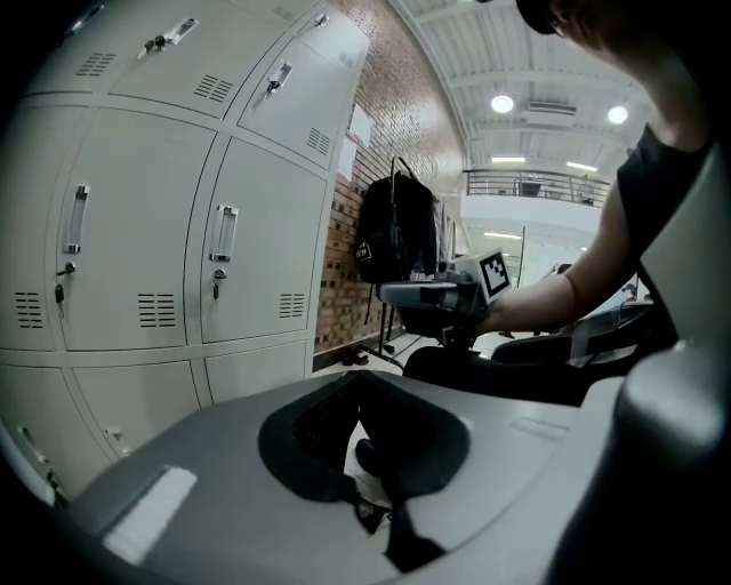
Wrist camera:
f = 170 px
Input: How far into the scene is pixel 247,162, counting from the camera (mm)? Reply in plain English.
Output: From where the picture was taken, pixel 247,162 is about 274 millimetres away.
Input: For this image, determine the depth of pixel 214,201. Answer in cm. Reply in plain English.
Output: Pixel 214,201 has a depth from the camera of 24.7 centimetres.
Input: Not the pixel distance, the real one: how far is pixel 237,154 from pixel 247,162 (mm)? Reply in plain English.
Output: A straight line from pixel 237,154 to pixel 247,162 would be 29 millimetres long.
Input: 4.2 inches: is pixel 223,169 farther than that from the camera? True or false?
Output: True.
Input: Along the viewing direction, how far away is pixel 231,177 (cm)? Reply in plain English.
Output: The estimated depth of pixel 231,177 from the camera is 25.9 centimetres.
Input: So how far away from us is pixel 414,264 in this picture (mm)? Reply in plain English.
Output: From the viewpoint of this photo, pixel 414,264 is 1029 millimetres away.
